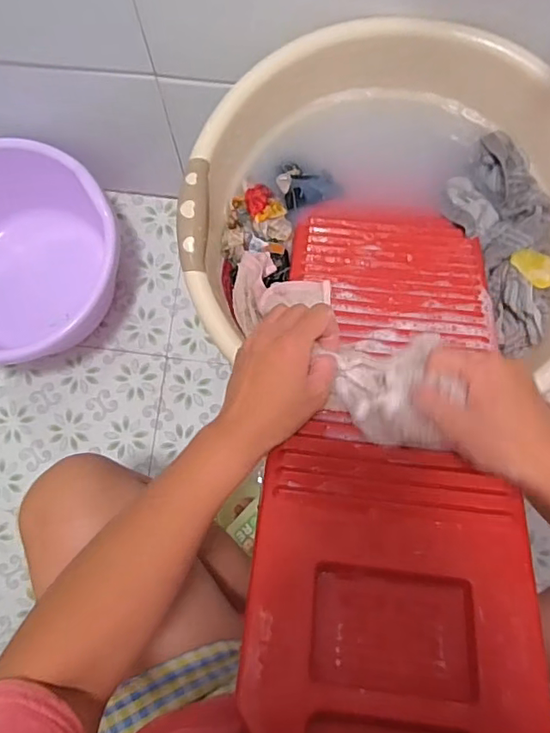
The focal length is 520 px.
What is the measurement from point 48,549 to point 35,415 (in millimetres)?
484

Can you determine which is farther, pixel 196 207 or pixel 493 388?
pixel 196 207

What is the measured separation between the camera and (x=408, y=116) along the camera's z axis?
61.3 cm

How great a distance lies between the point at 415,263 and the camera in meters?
0.55

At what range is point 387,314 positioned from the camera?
1.656 feet

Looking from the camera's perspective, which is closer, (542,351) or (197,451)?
(197,451)

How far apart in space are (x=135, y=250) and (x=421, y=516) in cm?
75.4

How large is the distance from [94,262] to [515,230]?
0.74 meters

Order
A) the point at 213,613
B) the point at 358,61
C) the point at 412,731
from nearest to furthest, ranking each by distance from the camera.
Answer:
the point at 412,731
the point at 213,613
the point at 358,61

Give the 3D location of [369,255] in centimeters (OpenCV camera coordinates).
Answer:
(9.7, -11.4, 55.4)

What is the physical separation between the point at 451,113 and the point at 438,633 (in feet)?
1.77

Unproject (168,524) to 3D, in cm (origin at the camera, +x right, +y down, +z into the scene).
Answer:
(-7.2, 10.7, 34.3)

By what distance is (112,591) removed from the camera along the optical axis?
32.2cm

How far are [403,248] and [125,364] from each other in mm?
556

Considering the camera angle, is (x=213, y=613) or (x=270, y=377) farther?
(x=213, y=613)

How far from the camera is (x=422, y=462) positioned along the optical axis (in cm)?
41.0

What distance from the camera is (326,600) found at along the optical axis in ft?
1.17

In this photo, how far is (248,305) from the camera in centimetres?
54.6

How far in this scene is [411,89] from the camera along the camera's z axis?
0.62 meters

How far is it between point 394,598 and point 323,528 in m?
0.07

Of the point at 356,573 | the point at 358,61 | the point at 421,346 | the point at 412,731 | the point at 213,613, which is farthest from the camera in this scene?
the point at 358,61

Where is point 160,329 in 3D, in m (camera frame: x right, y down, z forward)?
(-0.207, -0.065, 0.942)

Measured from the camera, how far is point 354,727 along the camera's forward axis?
311mm
